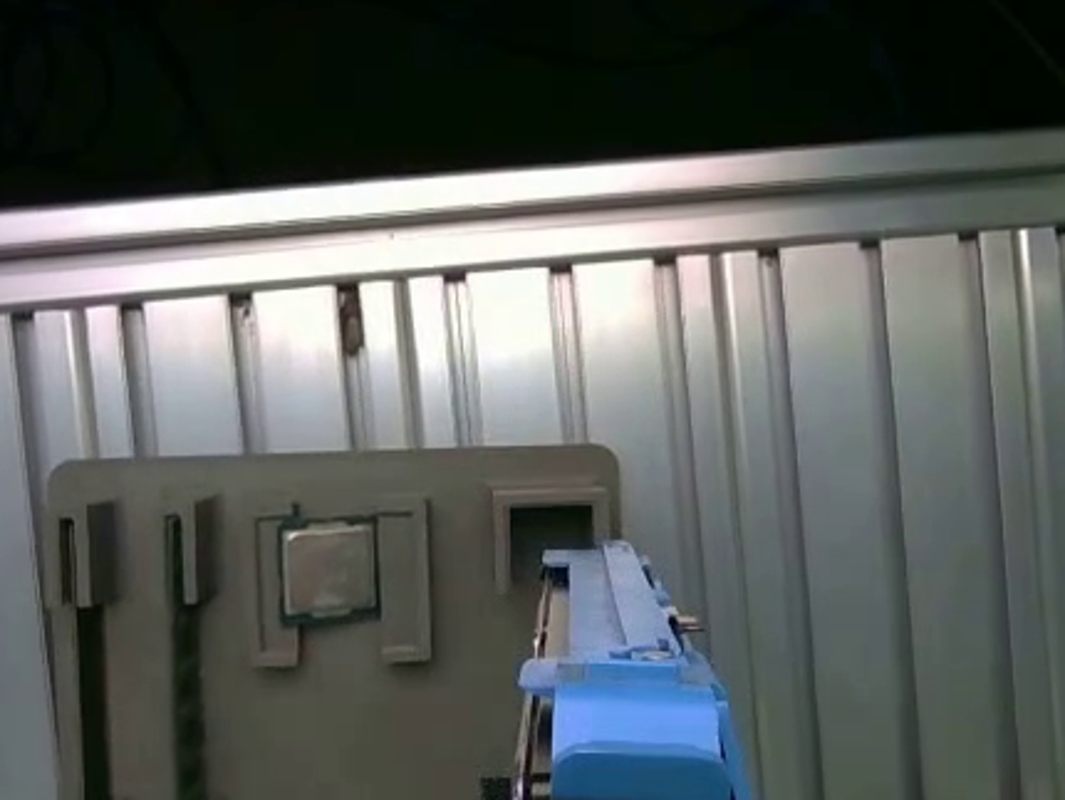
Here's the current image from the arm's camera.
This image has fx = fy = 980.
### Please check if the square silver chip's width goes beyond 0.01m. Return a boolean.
true

